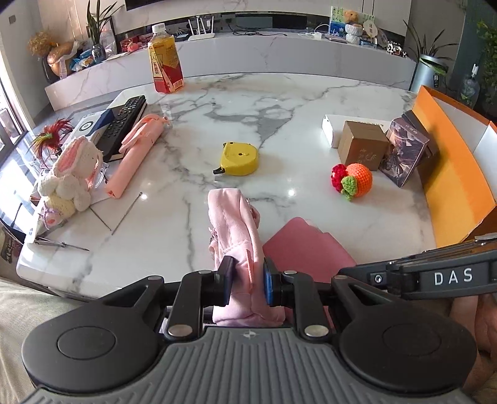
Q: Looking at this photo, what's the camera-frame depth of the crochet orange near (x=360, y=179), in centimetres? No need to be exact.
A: 26 cm
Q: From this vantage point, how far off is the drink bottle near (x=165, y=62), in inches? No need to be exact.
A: 17 in
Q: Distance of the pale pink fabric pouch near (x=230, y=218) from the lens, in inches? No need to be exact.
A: 6 in
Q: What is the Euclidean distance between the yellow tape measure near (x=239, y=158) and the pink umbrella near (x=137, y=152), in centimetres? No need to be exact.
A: 16 cm
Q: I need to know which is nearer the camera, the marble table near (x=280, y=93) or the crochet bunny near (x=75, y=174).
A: The crochet bunny
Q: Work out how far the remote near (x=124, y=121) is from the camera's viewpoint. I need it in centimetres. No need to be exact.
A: 38 cm
